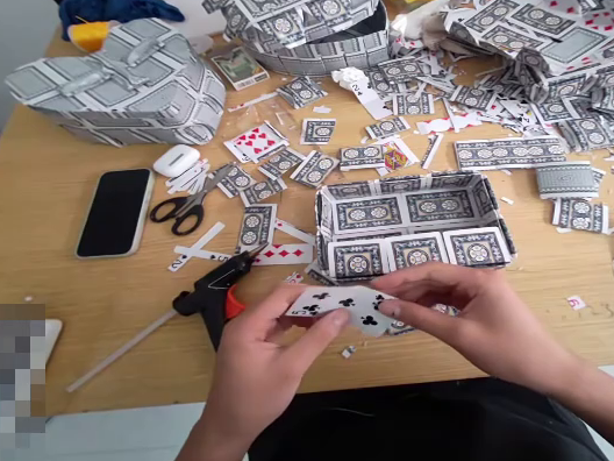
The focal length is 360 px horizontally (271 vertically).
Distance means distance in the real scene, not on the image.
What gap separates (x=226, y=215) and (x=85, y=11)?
563mm

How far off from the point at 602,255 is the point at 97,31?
838 mm

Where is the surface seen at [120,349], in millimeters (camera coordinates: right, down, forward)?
(-190, 156, 483)

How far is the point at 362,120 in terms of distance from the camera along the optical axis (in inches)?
18.81

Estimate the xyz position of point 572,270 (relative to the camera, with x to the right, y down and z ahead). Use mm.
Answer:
(287, 58, 380)

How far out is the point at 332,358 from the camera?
1.403 ft

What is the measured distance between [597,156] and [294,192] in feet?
1.285

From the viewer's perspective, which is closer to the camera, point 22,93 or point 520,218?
point 520,218

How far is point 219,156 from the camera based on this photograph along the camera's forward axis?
0.521 m

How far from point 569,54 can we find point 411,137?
0.773 ft

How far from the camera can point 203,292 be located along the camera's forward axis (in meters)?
0.454

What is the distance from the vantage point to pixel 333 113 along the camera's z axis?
1.617 ft

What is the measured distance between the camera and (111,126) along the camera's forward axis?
488mm

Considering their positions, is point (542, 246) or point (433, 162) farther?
point (433, 162)

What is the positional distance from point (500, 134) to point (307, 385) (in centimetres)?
43.6

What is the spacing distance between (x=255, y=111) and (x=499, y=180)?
1.209 feet

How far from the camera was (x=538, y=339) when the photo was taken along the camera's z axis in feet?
0.846

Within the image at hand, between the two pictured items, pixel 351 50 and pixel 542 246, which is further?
pixel 351 50

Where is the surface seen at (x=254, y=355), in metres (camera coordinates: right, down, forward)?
(-0.034, 0.113, 0.313)

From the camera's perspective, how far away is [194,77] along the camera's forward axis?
1.516ft

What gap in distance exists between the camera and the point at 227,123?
528mm
